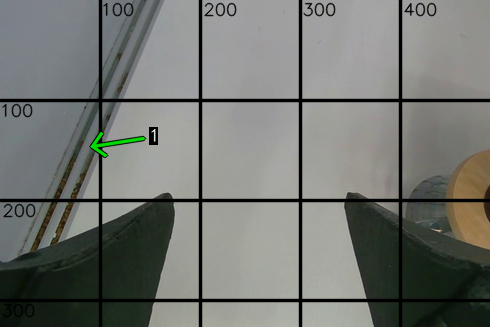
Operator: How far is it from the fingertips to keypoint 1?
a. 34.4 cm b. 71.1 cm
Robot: a. 34.4 cm
